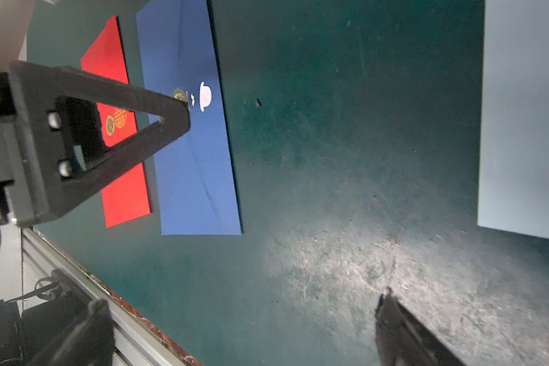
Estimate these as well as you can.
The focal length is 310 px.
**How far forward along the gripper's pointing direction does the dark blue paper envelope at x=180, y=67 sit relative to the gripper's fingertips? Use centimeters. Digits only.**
21.9

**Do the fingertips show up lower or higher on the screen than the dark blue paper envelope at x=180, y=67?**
lower

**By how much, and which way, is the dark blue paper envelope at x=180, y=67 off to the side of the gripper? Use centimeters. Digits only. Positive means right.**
-5.5

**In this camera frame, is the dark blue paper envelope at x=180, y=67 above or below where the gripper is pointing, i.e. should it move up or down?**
up

